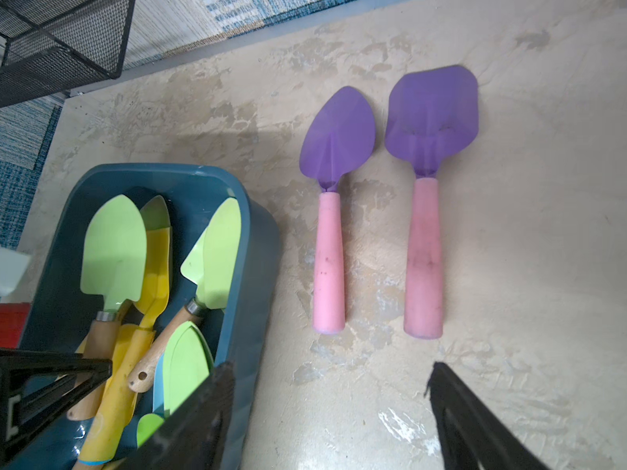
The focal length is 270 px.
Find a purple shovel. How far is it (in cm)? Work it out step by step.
Pixel: (432, 123)
Endpoints: (410, 334), (438, 68)
Apparent size = sqrt((438 - 410)**2 + (334 - 68)**2) = 267 px
Real size ~ 19.9 cm
Distance = focal length * real size / apparent size = 270 * 19.9 / 267 = 20.1 cm
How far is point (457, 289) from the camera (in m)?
0.190
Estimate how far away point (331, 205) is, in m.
0.210
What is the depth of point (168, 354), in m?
0.232
